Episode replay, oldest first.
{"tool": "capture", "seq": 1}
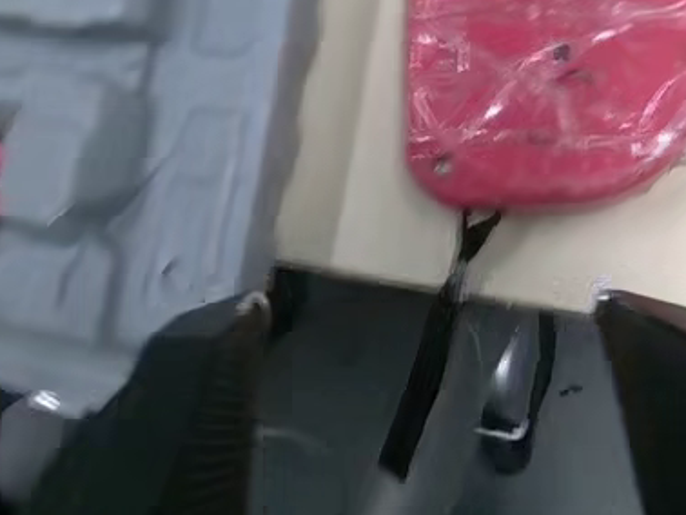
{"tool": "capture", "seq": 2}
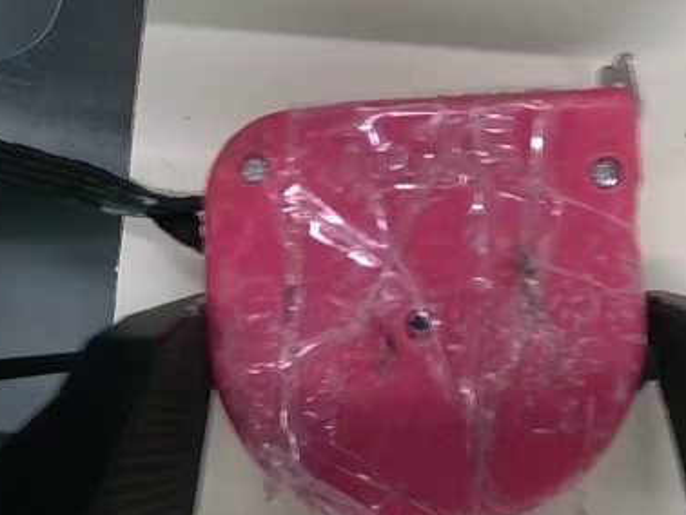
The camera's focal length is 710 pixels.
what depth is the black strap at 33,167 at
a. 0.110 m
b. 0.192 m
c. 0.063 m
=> a. 0.110 m
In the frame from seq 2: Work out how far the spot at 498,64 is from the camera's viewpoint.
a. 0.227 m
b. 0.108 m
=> b. 0.108 m
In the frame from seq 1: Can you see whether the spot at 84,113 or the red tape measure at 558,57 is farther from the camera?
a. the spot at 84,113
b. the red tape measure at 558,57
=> a. the spot at 84,113
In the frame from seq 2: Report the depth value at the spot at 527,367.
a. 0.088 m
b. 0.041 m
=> a. 0.088 m
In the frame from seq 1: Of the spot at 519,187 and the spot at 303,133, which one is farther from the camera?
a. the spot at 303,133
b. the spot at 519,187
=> a. the spot at 303,133
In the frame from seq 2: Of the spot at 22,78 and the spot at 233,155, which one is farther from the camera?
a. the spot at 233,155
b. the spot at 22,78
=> b. the spot at 22,78
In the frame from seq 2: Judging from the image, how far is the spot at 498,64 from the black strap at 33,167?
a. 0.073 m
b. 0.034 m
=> a. 0.073 m
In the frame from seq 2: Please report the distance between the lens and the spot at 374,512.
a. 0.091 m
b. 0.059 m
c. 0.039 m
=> a. 0.091 m
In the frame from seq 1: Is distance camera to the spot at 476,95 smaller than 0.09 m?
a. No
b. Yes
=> a. No
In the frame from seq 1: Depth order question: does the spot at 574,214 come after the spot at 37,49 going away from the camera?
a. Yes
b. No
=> b. No
